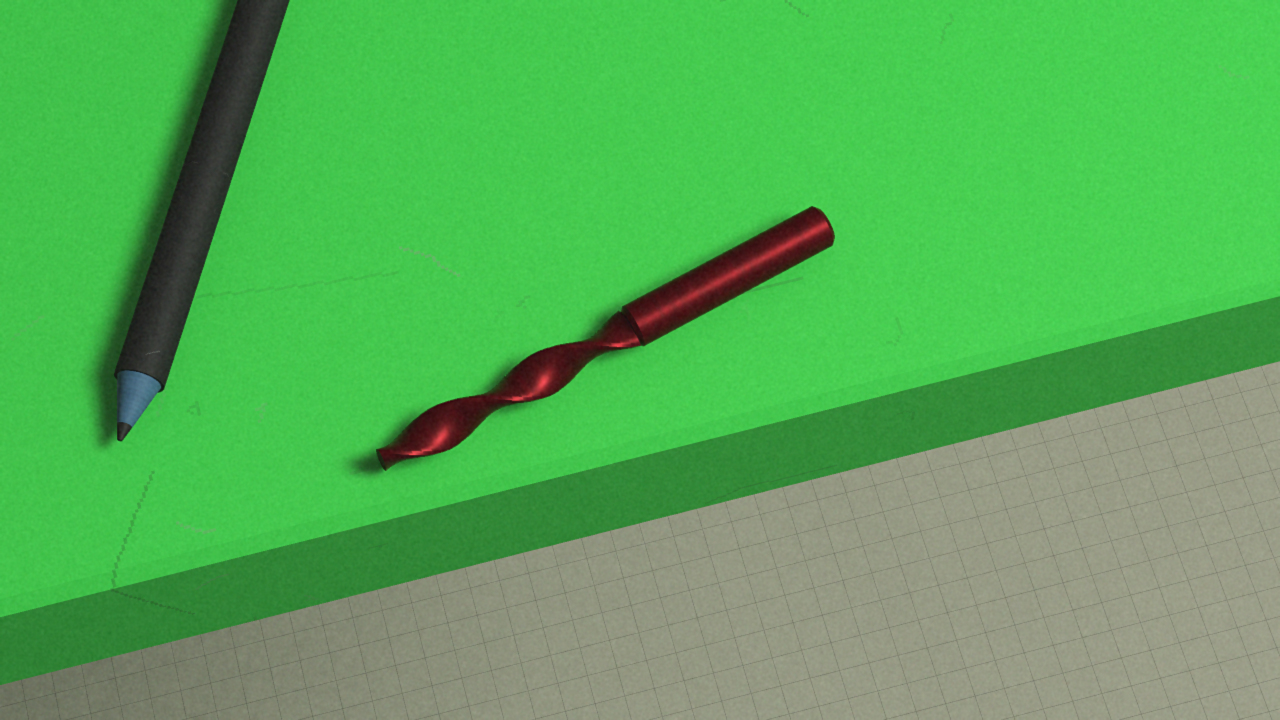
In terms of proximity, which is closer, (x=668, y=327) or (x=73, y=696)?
(x=668, y=327)

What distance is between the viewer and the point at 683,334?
0.455 metres

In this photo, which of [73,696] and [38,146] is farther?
[73,696]

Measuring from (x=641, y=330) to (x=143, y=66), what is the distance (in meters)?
0.096

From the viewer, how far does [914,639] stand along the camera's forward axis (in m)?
1.270

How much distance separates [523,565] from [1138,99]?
2.750ft

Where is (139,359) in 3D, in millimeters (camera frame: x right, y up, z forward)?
(-75, 0, 447)

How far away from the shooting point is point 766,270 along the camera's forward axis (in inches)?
17.86

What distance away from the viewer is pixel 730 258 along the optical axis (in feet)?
1.486

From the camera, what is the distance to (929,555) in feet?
4.222

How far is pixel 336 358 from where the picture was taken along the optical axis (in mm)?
455

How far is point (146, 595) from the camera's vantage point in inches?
17.59

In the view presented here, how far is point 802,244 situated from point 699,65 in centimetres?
4.0

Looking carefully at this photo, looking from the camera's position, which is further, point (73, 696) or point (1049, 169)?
point (73, 696)

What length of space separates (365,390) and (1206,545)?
885 mm

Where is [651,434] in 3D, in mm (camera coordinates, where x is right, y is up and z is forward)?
(2, -11, 448)

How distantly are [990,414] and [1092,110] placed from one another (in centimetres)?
5.1

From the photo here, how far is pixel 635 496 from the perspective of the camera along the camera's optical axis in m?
0.462

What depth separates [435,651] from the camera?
127.3 centimetres

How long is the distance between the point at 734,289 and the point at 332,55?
7.9 centimetres

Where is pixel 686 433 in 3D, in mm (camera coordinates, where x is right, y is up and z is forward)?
(7, -11, 449)
